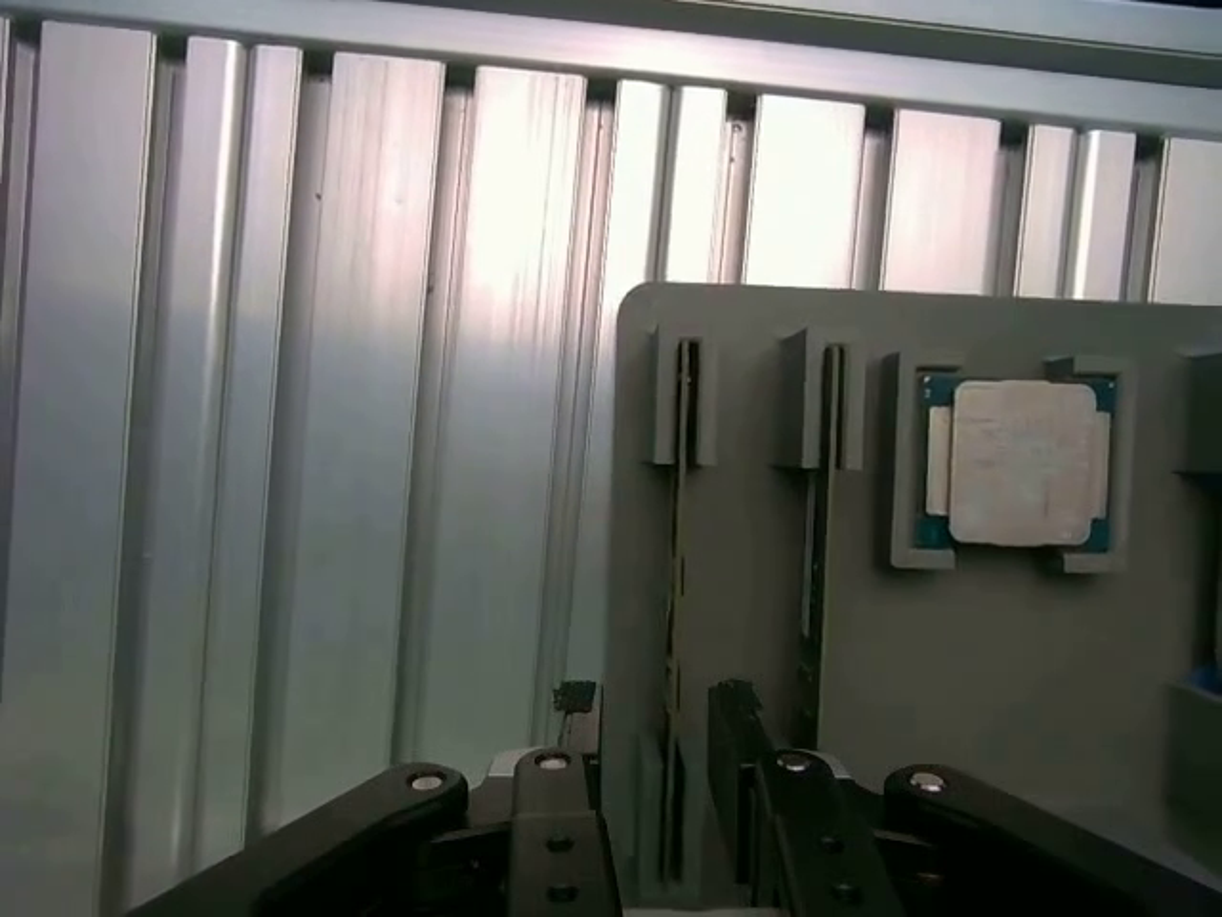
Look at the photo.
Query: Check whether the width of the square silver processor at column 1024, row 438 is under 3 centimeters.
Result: no
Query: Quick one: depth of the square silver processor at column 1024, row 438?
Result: approx. 19.5 centimeters
